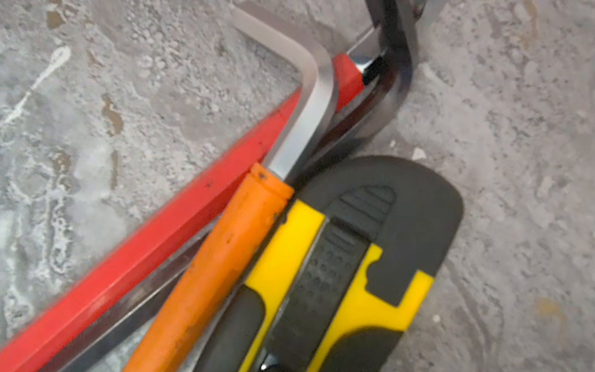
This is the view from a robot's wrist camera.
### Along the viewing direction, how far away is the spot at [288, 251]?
3.8 inches.

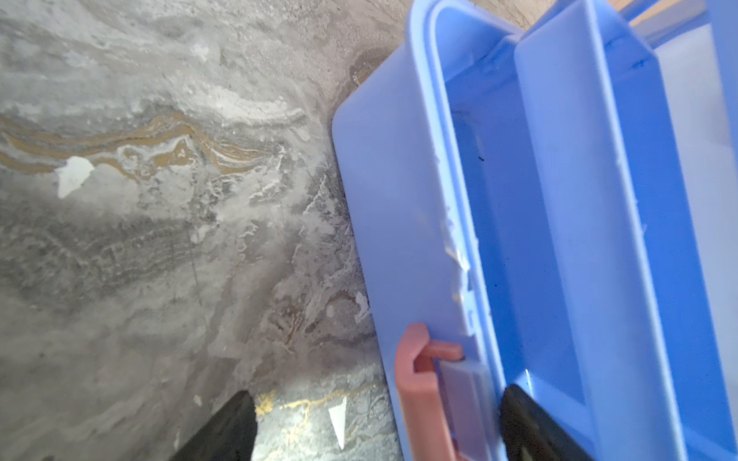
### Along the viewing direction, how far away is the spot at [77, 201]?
3.8 inches.

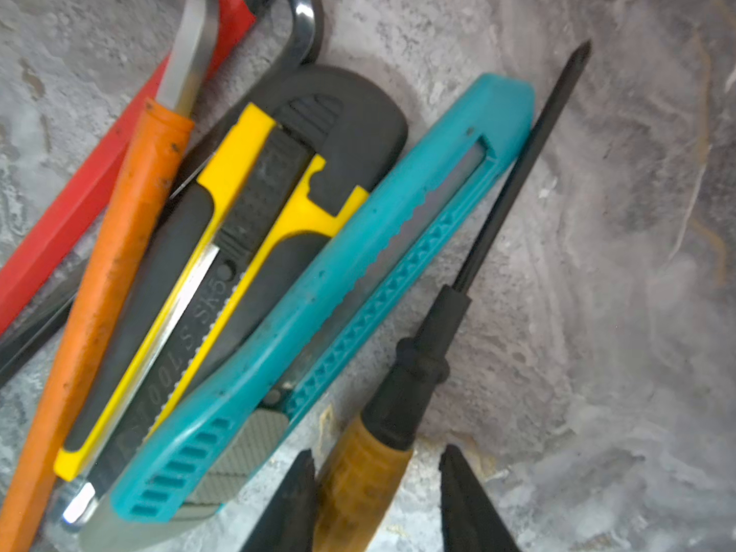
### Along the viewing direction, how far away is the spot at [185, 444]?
3.4 inches.

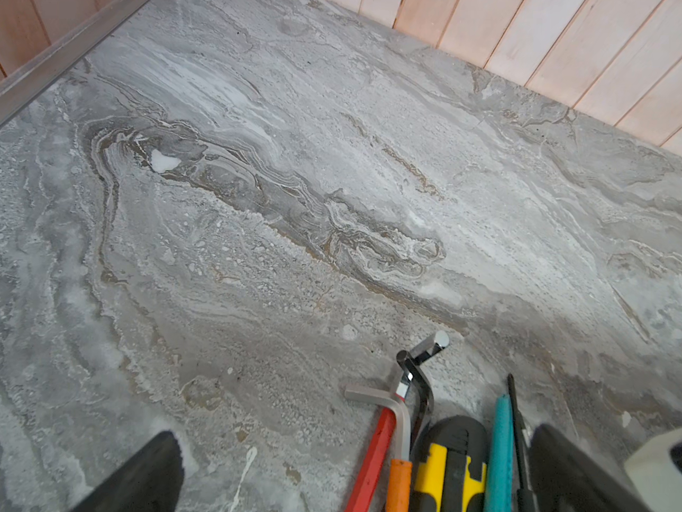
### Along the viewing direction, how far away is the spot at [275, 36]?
14.9 inches.

